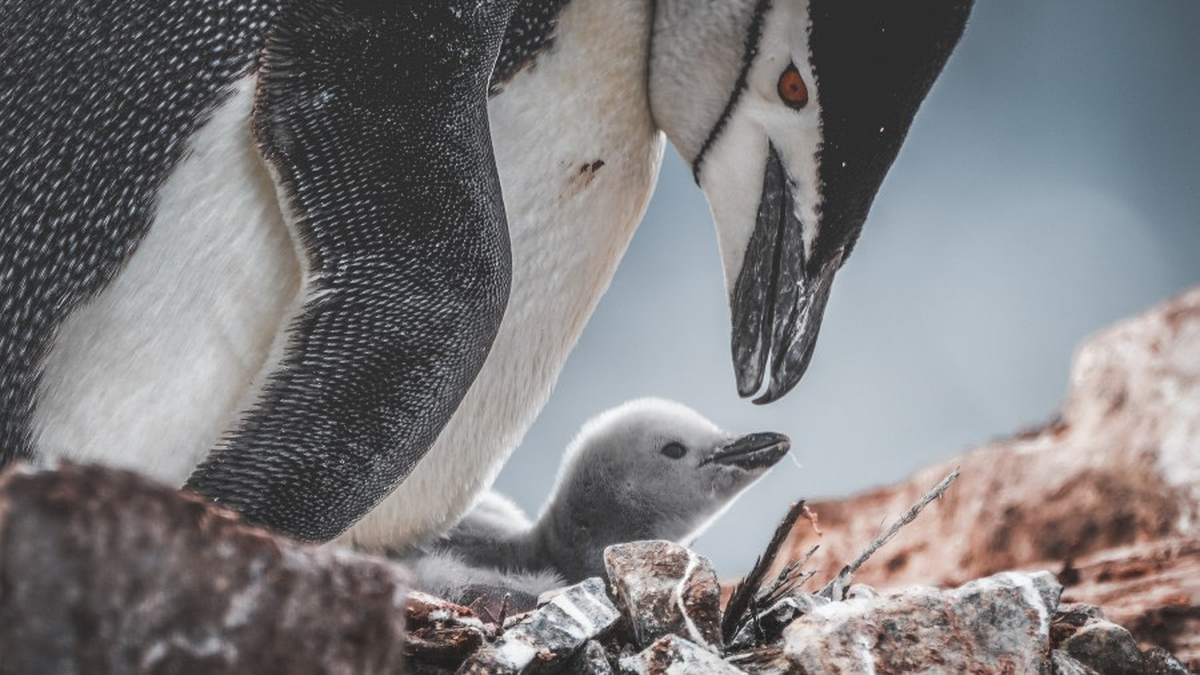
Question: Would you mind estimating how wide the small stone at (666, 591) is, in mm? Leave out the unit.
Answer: 33

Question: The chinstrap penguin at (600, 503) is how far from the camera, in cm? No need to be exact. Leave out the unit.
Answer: 56

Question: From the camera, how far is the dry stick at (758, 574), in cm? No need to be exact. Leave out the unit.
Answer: 42

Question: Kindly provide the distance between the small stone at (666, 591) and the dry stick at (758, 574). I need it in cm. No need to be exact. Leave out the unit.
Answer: 3

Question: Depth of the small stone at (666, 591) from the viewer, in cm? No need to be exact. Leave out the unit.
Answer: 40

